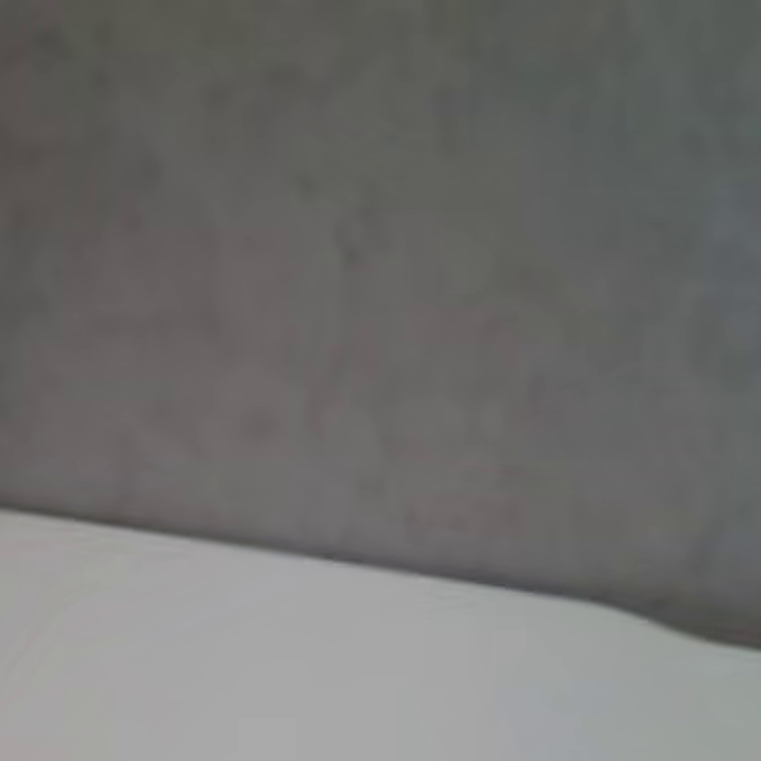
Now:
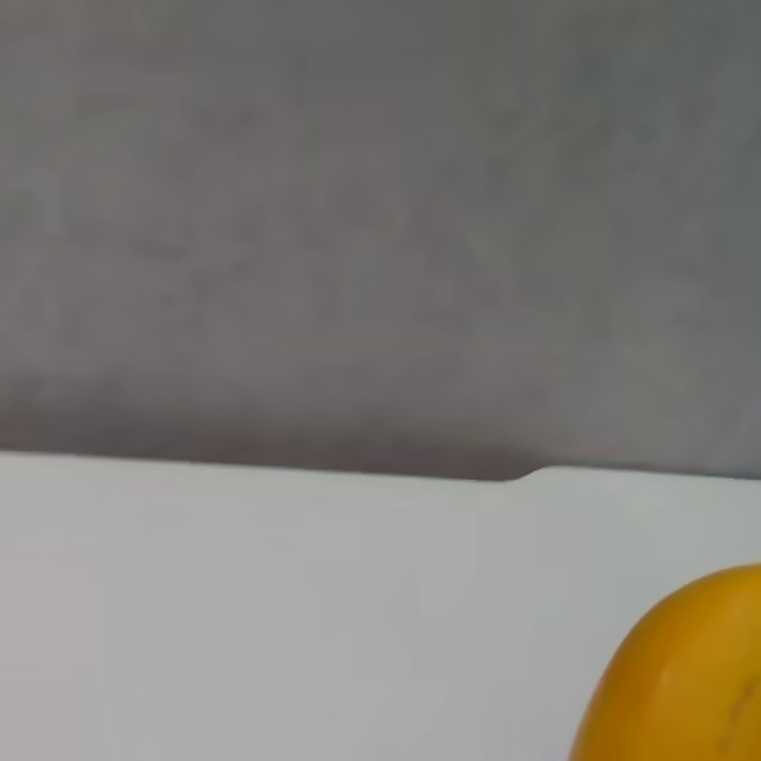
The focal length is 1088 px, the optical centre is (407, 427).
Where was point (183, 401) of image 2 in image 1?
out of view
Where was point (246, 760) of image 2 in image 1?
out of view
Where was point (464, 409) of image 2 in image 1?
out of view
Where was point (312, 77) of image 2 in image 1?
out of view
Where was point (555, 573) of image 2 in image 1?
out of view
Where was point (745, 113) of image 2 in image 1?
out of view
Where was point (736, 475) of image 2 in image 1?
out of view
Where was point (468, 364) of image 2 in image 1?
out of view
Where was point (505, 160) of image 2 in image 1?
out of view
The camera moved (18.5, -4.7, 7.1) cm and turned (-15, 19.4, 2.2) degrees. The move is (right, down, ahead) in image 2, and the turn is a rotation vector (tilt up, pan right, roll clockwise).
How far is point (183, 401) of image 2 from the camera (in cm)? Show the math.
In image 1: out of view, so can't triangulate
Depth ~ 56.4 cm
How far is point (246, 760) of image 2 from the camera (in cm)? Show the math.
In image 1: out of view, so can't triangulate
Depth ~ 37.2 cm
